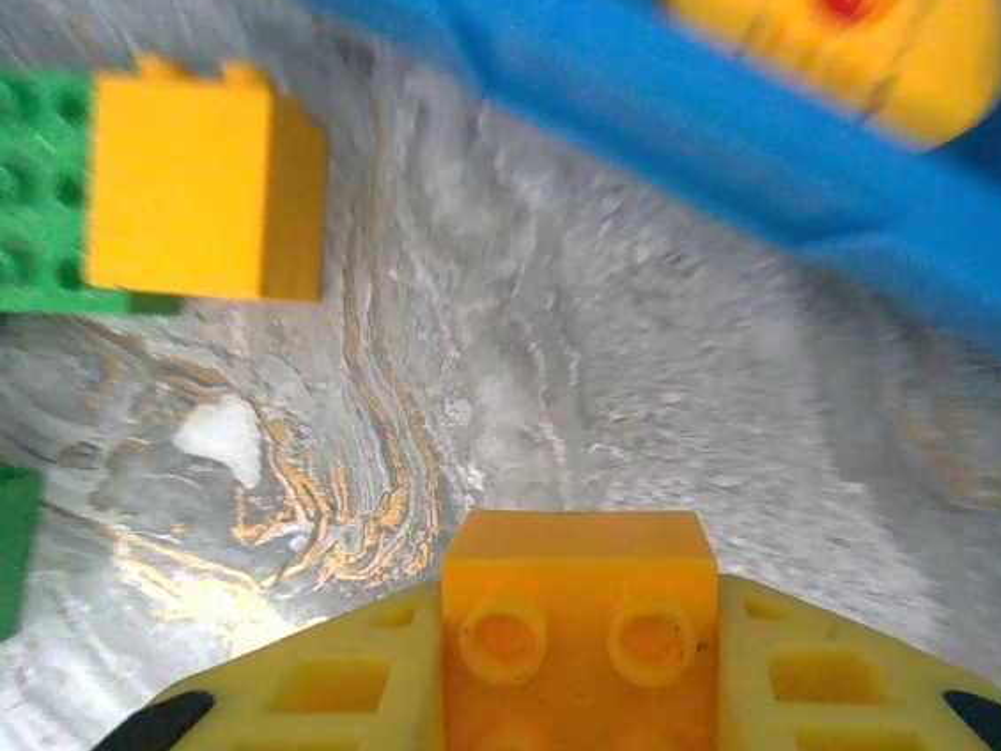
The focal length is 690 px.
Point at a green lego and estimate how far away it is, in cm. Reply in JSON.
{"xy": [45, 107], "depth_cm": 13.5}
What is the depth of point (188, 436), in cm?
15.7
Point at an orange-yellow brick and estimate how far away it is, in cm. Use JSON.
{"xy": [580, 615], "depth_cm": 7.8}
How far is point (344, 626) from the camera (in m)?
0.078
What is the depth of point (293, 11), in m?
0.154
